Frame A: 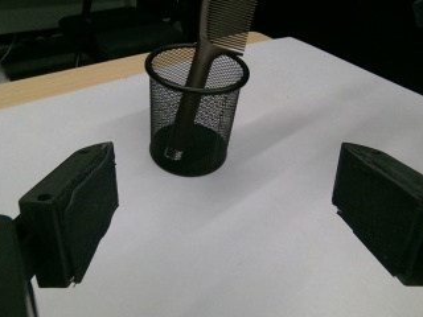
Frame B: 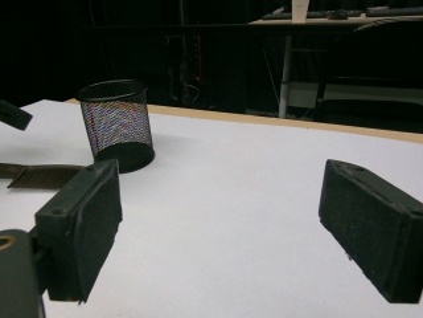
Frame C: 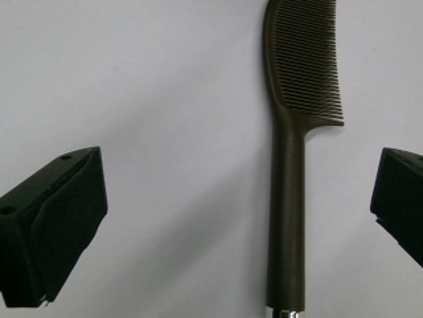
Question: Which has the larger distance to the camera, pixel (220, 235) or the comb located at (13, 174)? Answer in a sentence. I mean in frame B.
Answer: The comb located at (13, 174) is the farther one.

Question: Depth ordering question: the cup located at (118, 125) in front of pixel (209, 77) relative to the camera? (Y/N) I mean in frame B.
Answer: Y.

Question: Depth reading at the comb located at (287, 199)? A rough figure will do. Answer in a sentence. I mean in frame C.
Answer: It's roughly 152mm from the lens.

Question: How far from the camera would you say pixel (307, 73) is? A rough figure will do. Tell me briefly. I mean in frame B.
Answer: Maybe 1882mm.

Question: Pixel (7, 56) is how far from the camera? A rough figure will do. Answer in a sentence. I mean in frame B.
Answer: It's about 1253mm away.

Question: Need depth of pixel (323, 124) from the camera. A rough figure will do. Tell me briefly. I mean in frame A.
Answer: Depth: 382mm.

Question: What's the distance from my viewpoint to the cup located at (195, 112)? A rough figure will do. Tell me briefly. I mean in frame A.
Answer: 236mm.

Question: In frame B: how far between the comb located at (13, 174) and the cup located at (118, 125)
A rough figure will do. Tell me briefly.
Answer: approx 154mm

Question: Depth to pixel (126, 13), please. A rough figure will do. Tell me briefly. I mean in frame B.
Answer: About 1430mm from the camera.

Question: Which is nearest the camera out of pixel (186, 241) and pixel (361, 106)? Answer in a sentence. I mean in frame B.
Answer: Pixel (186, 241) sits closer.

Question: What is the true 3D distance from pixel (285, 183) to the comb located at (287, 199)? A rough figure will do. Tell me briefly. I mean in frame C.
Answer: About 9mm.

